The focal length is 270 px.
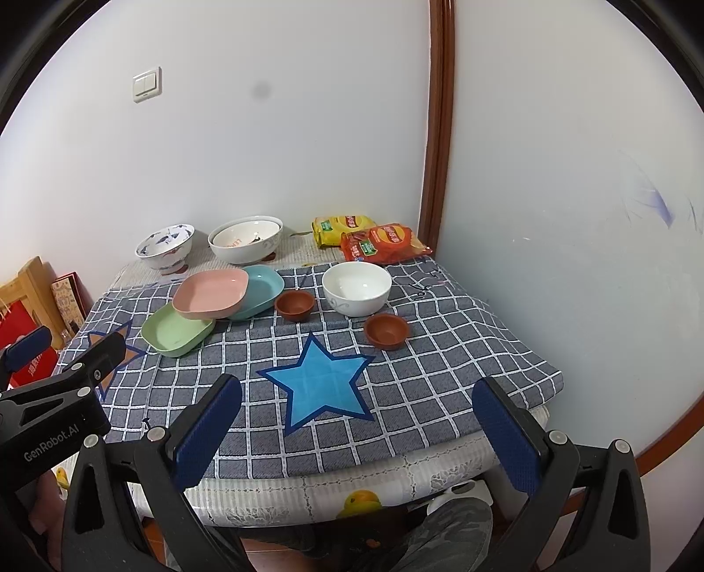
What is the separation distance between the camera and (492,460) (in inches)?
11.04

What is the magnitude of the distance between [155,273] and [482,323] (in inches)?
31.58

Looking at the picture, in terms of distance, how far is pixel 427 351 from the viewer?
417 millimetres

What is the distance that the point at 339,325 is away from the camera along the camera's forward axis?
445 mm

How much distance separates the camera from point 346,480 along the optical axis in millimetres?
261

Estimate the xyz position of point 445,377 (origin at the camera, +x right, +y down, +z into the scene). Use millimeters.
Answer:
(130, 115, 375)

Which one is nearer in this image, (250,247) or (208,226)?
(250,247)

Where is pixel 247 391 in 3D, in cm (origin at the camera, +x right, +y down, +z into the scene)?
(-15.6, 12.9, 34.3)

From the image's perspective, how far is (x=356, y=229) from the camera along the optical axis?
27.20 inches

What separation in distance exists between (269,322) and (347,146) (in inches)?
20.38

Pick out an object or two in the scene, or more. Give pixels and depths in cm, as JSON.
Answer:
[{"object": "blue star", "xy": [318, 388], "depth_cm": 35.9}, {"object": "checked cloth", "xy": [440, 351], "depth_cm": 41.7}]

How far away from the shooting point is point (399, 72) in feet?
1.796

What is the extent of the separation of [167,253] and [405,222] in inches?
27.54

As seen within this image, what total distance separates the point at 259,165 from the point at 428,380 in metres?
0.654

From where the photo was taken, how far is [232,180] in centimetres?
63.0

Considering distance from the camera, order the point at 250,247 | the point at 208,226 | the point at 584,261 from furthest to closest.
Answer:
the point at 208,226
the point at 250,247
the point at 584,261

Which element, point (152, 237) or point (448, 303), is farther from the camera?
point (152, 237)

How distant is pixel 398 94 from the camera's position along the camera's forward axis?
59.1 cm
